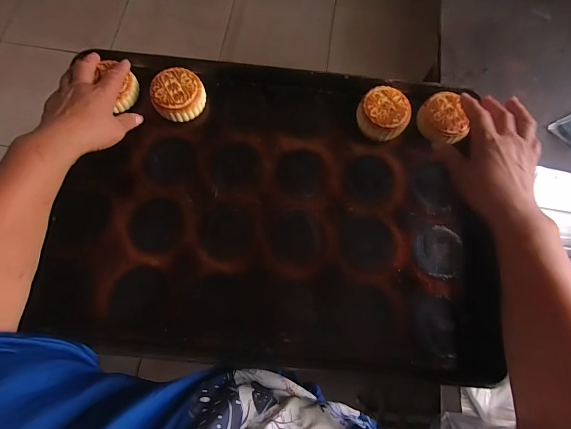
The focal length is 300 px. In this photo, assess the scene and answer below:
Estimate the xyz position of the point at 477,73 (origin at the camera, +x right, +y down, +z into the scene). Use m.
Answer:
(0.534, -0.392, 0.823)

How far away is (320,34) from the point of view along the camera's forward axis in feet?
5.818

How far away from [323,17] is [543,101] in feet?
4.639

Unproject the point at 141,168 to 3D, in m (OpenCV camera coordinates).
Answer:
(-0.204, -0.065, 0.417)

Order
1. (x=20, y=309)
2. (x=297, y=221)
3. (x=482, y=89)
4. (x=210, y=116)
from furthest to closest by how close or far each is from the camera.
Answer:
(x=482, y=89) → (x=210, y=116) → (x=297, y=221) → (x=20, y=309)

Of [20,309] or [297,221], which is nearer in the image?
[20,309]

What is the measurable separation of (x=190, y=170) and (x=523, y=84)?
0.944 meters

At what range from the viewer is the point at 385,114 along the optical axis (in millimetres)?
415

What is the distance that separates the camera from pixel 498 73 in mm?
827

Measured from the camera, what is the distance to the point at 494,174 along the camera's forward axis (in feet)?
1.061

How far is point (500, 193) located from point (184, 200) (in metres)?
0.381

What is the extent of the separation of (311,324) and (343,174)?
0.203 meters

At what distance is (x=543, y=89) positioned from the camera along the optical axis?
0.811 meters

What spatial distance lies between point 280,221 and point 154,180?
185 mm

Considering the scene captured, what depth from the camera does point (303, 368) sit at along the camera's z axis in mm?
328

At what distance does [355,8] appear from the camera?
6.012ft

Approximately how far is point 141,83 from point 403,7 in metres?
2.014

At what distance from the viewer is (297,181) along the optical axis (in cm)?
41.5

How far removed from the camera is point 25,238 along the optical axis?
281mm

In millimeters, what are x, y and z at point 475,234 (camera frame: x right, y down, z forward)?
(251, 26, 391)

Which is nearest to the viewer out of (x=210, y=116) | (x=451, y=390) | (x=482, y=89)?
(x=210, y=116)

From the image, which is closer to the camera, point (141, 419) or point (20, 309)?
point (141, 419)

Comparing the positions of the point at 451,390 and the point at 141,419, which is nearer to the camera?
the point at 141,419
